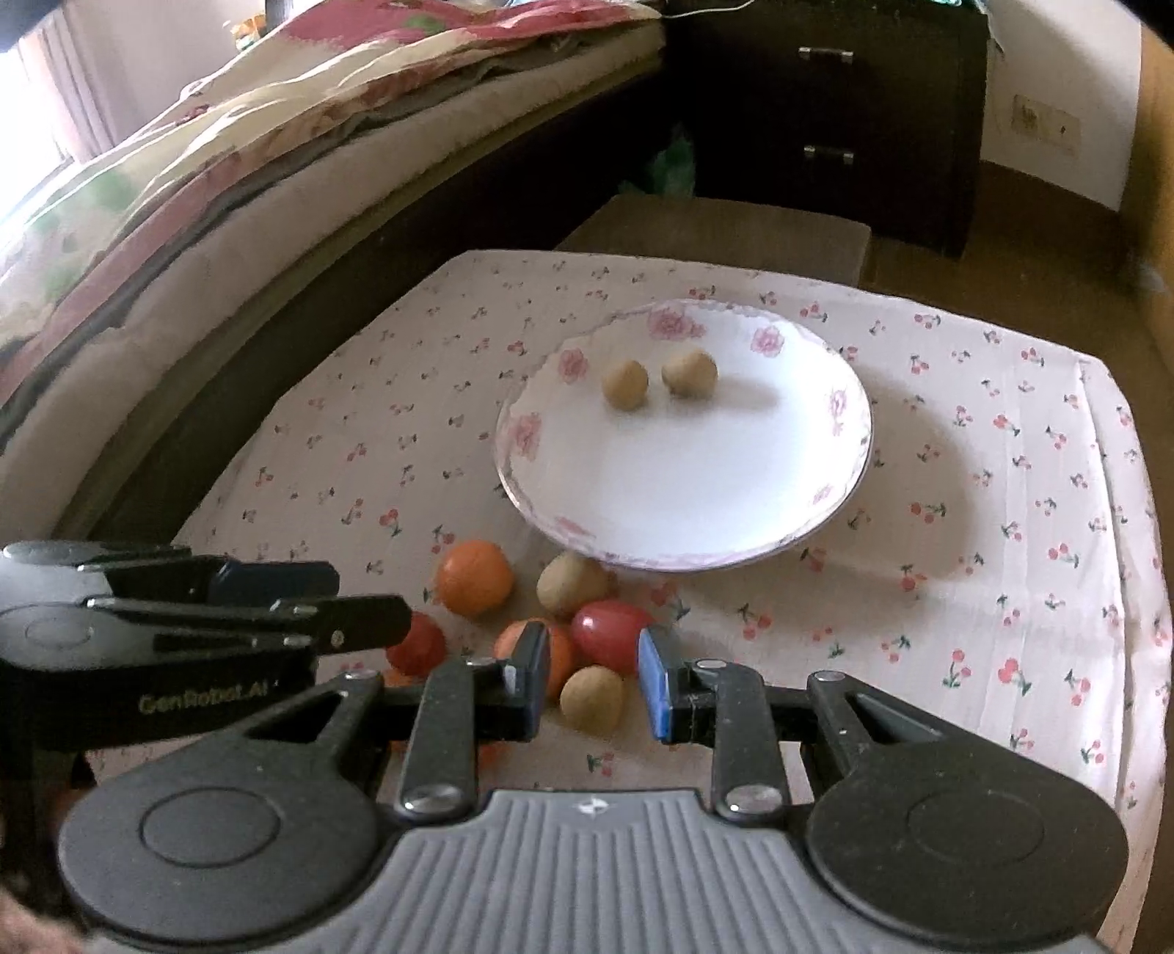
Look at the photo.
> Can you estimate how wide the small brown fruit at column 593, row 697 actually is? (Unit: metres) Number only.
0.026
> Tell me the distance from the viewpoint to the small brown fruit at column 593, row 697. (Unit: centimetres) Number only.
19.6
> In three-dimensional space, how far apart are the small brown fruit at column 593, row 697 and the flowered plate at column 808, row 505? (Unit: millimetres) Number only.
122
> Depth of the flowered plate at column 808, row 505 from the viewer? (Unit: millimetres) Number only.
226
